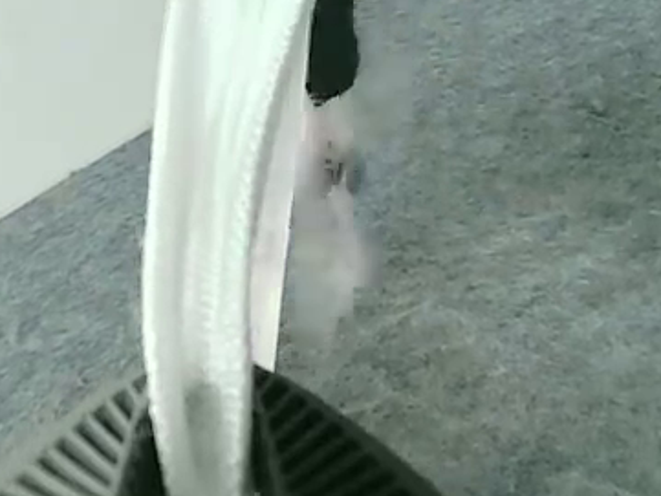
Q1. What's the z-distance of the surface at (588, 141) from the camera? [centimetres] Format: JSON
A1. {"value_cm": 33.1}

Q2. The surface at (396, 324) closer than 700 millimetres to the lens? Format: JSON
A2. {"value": true}

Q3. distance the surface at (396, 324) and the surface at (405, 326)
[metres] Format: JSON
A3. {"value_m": 0.004}

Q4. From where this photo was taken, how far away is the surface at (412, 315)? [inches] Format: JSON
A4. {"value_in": 11.6}

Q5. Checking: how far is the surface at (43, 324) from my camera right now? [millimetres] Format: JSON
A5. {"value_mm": 352}

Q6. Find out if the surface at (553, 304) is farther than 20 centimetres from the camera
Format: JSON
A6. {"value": true}

